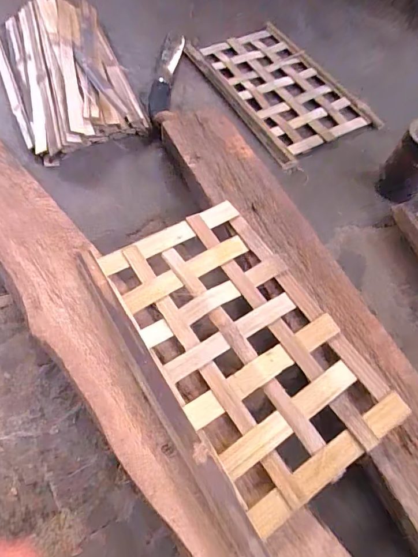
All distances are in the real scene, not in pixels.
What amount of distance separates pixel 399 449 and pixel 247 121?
554 millimetres

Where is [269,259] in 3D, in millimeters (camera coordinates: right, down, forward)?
(81, -25, 500)

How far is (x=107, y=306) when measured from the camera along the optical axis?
45.6cm

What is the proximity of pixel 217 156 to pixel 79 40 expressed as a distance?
373 mm

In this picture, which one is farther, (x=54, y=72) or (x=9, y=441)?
(x=54, y=72)

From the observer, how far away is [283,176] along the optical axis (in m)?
0.631

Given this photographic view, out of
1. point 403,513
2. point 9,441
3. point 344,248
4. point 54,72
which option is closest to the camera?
point 403,513

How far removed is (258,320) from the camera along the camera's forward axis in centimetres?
45.3

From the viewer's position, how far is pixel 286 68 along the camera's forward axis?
29.98 inches

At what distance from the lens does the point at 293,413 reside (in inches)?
15.92

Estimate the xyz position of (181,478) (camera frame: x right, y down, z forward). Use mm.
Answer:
(-28, 202, 376)

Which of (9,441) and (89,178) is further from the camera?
(89,178)

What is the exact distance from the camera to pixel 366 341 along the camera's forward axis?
0.463 m

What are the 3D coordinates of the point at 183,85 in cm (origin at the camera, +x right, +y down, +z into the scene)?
(-5.2, -39.1, 75.3)

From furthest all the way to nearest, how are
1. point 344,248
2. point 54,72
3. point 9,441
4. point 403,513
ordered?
point 54,72 > point 344,248 > point 9,441 > point 403,513

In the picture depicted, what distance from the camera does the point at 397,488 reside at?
0.384 m

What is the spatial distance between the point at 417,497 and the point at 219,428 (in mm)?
211

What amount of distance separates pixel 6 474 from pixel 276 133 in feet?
2.153

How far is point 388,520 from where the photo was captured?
0.383 m

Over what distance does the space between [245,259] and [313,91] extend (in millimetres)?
443

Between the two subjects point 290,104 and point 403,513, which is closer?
point 403,513

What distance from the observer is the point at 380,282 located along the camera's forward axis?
543 millimetres

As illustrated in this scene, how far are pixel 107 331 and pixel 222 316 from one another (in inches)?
5.45
